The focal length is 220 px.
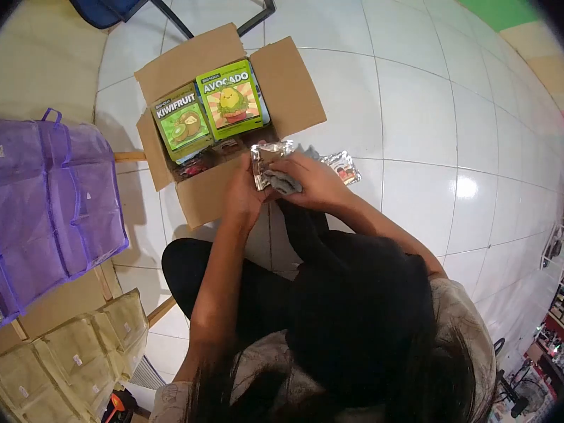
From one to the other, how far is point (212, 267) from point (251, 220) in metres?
0.100

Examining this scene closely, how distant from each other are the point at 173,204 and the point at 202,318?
0.341m

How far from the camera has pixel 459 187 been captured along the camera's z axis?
20.75 inches

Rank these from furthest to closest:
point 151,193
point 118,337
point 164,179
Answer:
point 151,193, point 164,179, point 118,337

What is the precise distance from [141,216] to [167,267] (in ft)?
0.701

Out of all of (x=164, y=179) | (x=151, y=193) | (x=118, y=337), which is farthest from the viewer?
(x=151, y=193)

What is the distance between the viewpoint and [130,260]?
0.562m

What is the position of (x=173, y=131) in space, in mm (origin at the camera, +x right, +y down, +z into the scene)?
(-234, -175, 405)

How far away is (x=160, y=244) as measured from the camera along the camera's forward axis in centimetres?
54.6

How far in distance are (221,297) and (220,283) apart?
0.025 m

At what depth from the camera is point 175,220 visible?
540mm

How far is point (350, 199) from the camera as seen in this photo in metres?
0.348

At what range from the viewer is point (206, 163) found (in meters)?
0.478

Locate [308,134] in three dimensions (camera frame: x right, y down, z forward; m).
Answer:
(0.067, -0.190, 0.508)

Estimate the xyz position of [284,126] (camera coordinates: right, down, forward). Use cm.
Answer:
(0.5, -16.2, 39.4)

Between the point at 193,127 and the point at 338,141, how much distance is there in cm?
34.5

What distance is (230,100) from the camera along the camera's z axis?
0.388 metres

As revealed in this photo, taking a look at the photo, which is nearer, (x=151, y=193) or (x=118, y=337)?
(x=118, y=337)

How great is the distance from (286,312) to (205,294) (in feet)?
0.837

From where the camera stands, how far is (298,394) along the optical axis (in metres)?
0.133

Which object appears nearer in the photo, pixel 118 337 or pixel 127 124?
pixel 118 337

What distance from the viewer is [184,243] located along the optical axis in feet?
1.491
